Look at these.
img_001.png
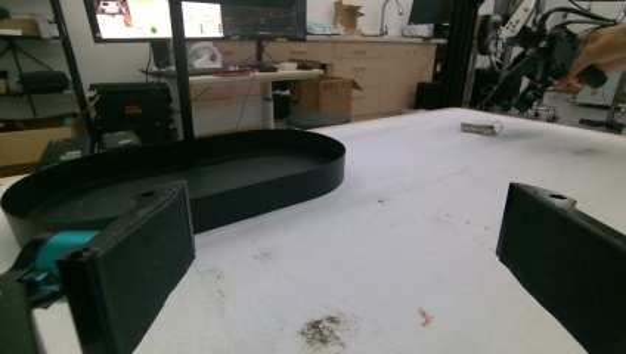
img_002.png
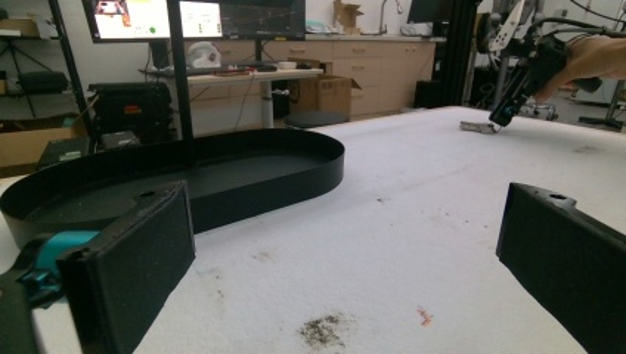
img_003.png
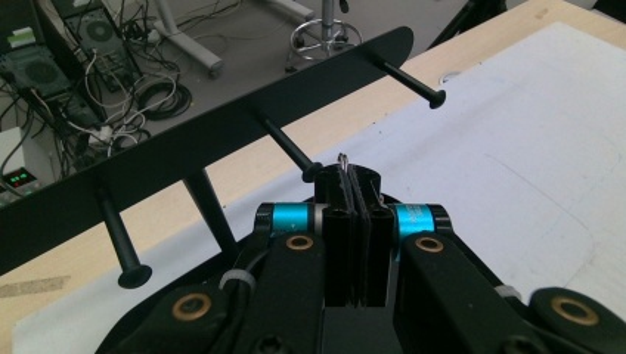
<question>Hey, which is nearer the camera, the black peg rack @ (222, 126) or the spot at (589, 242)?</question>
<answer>the black peg rack @ (222, 126)</answer>
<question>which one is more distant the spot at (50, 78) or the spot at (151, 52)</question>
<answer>the spot at (151, 52)</answer>
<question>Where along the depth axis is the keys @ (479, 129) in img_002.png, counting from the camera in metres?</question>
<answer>0.53 m</answer>
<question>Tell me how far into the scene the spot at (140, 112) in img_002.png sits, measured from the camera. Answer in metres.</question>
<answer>2.34 m</answer>
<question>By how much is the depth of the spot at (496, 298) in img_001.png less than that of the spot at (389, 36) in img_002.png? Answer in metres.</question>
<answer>3.17 m</answer>
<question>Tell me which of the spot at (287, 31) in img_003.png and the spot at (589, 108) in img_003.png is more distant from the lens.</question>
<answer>the spot at (287, 31) in img_003.png</answer>
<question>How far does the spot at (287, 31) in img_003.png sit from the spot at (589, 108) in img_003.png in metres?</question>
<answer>1.53 m</answer>
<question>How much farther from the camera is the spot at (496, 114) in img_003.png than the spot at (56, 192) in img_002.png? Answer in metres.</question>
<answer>0.10 m</answer>
